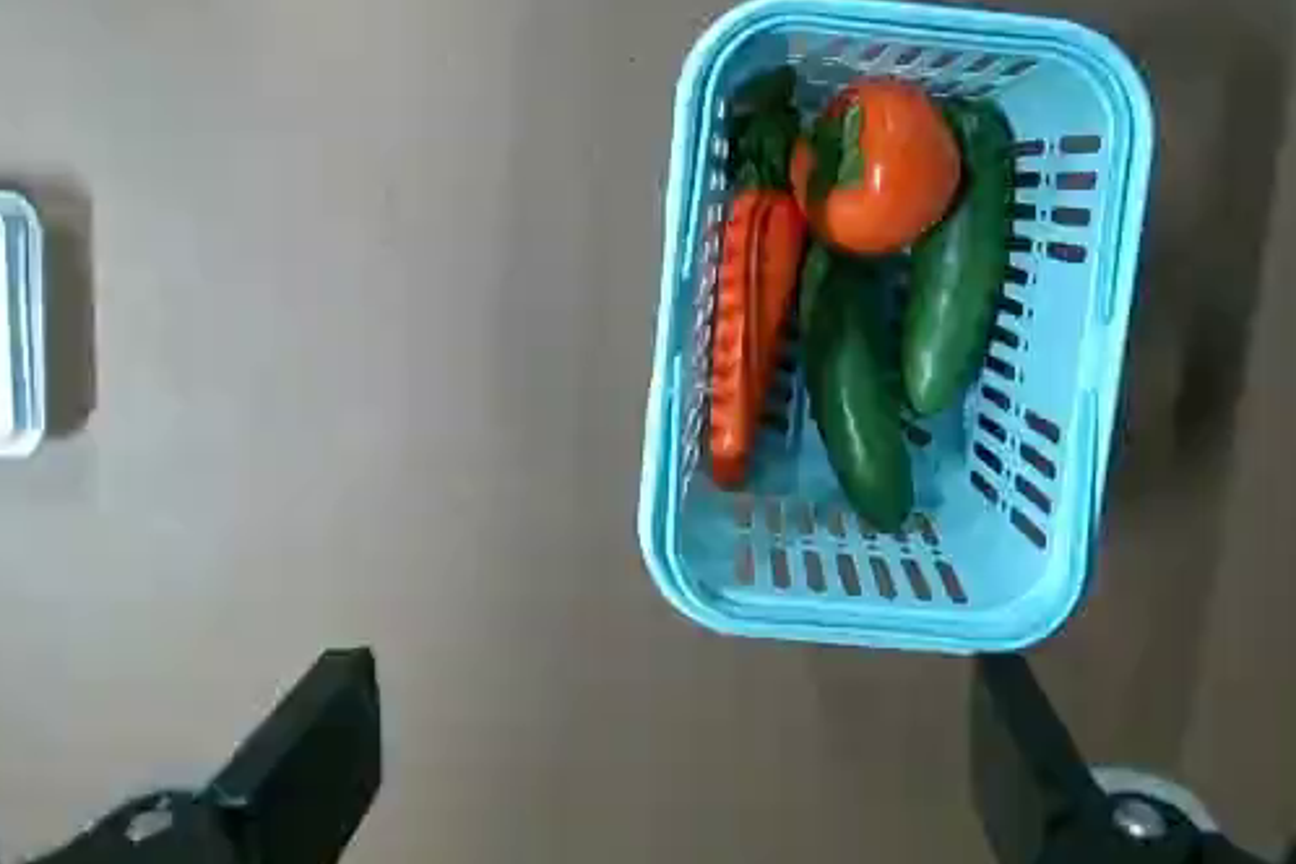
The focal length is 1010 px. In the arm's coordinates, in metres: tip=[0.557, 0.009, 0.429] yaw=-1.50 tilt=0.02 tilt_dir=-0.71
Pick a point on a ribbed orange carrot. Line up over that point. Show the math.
Ribbed orange carrot: at (740, 334)
Going straight down, the gripper lands at: (712, 337)
Offset right in the picture ~ 0.014 m
Offset up in the picture ~ 0.003 m
Picture right, in the arm's axes = (cos(yaw), sin(yaw)) = (cos(-1.50), sin(-1.50)) = (0.071, -0.997)
Picture up, in the arm's axes = (-sin(yaw), cos(yaw)) = (0.997, 0.071)
Move = offset right * picture right + offset up * picture up = 0.014 * (0.071, -0.997) + 0.003 * (0.997, 0.071) = (0.004, -0.014) m
New position = tip + move = (0.557, 0.009) + (0.004, -0.014) = (0.561, -0.005) m
Distance to move = sqrt(0.004**2 + (-0.014)**2) = 0.015 m
Lined up already (within 0.02 m)? 0.015 < 0.02, so yes
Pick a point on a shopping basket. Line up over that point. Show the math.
Shopping basket: at (1083, 435)
Going straight down, the gripper lands at: (712, 337)
Offset right in the picture ~ 0.164 m
Offset up in the picture ~ -0.031 m
Picture right, in the arm's axes = (cos(yaw), sin(yaw)) = (cos(-1.50), sin(-1.50)) = (0.071, -0.997)
Picture up, in the arm's axes = (-sin(yaw), cos(yaw)) = (0.997, 0.071)
Move = offset right * picture right + offset up * picture up = 0.164 * (0.071, -0.997) + (-0.031) * (0.997, 0.071) = (-0.019, -0.166) m
New position = tip + move = (0.557, 0.009) + (-0.019, -0.166) = (0.538, -0.157) m
Distance to move = sqrt((-0.019)**2 + (-0.166)**2) = 0.167 m
Lined up already (within 0.02 m)? 0.167 >= 0.02, so no
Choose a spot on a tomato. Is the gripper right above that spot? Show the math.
Tomato: at (878, 167)
Going straight down, the gripper lands at: (712, 337)
Offset right in the picture ~ 0.080 m
Offset up in the picture ~ 0.089 m
Picture right, in the arm's axes = (cos(yaw), sin(yaw)) = (cos(-1.50), sin(-1.50)) = (0.071, -0.997)
Picture up, in the arm's axes = (-sin(yaw), cos(yaw)) = (0.997, 0.071)
Move = offset right * picture right + offset up * picture up = 0.080 * (0.071, -0.997) + 0.089 * (0.997, 0.071) = (0.094, -0.073) m
New position = tip + move = (0.557, 0.009) + (0.094, -0.073) = (0.651, -0.064) m
Distance to move = sqrt(0.094**2 + (-0.073)**2) = 0.119 m
Lined up (within 0.02 m)? 0.119 >= 0.02, so no
